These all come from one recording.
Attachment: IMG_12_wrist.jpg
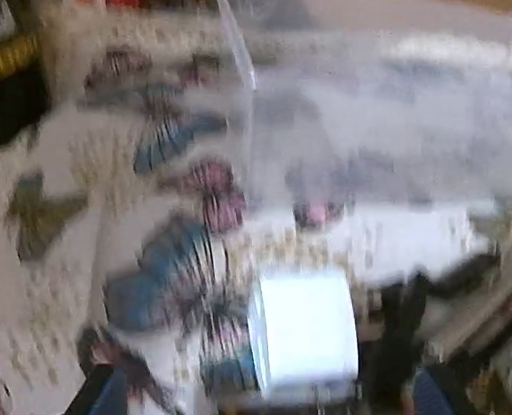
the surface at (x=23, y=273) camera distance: 18.1 cm
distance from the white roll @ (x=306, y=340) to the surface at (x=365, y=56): 30.3 cm
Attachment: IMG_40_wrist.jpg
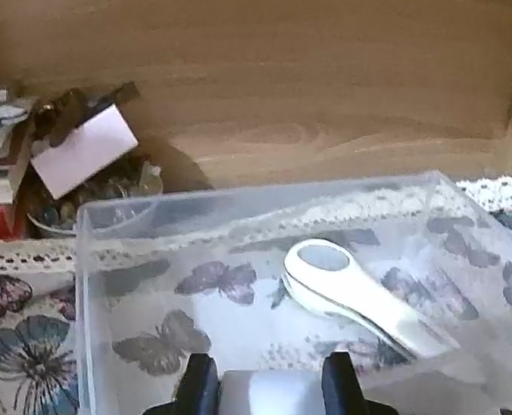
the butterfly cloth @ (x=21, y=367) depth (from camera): 23.4 cm
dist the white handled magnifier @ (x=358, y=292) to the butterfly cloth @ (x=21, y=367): 20.7 cm
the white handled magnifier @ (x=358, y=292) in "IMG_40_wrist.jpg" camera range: 27.5 cm
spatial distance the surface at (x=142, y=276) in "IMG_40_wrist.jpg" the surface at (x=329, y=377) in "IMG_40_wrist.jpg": 23.5 cm
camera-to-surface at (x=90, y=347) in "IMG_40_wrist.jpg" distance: 17.4 cm
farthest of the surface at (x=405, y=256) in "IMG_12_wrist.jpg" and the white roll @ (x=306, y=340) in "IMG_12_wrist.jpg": the surface at (x=405, y=256) in "IMG_12_wrist.jpg"
